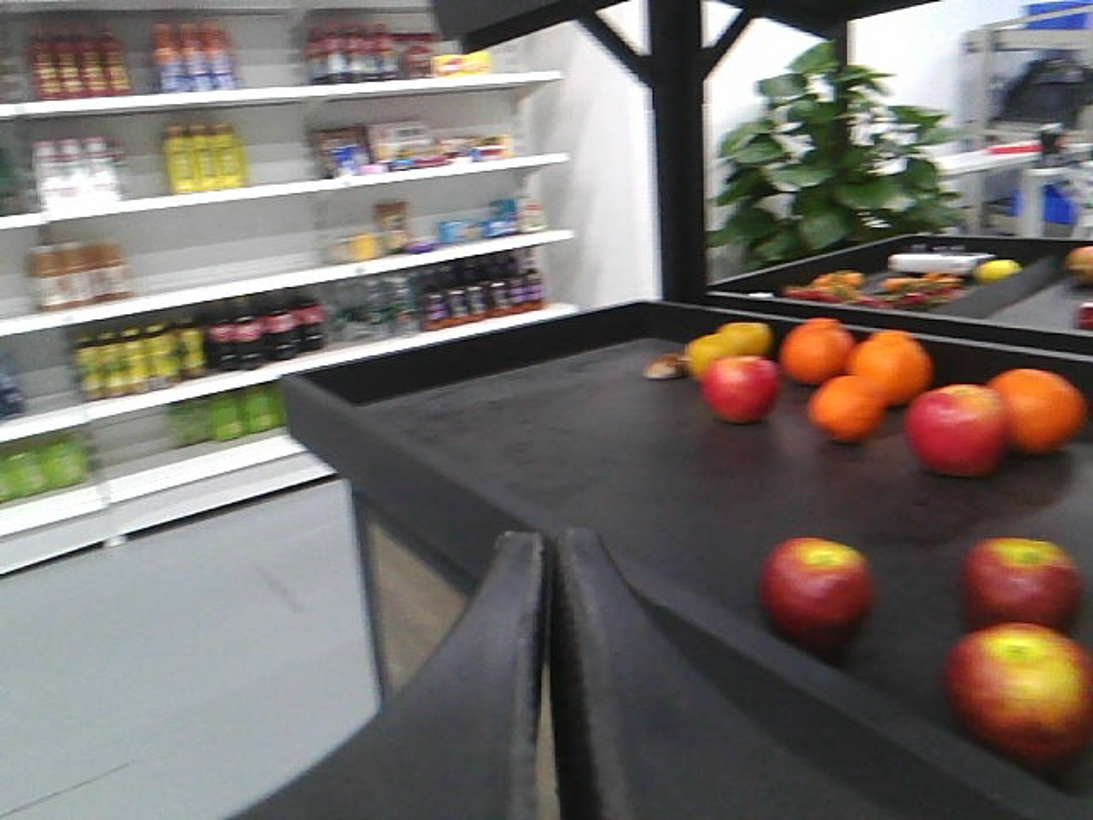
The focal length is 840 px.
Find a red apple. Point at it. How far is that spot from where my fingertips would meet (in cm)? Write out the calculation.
Where the fingertips would meet: at (544, 596), depth ≈ 12.0 cm
Red apple: at (953, 426), depth ≈ 82.9 cm
Ahead = object depth − fingertip depth = 82.9 − 12.0 = 70.9 cm
Right of the fingertips ≈ 40.0 cm
Down from the fingertips ≈ 0.9 cm
Distance = √(ahead² + right² + down²) = √(70.9² + 40.0² + 0.9²) = 81.4 cm
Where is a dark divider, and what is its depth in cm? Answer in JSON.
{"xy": [446, 750], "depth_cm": 6.7}
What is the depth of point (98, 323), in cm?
274.8
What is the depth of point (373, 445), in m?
0.973
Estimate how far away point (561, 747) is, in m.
0.103
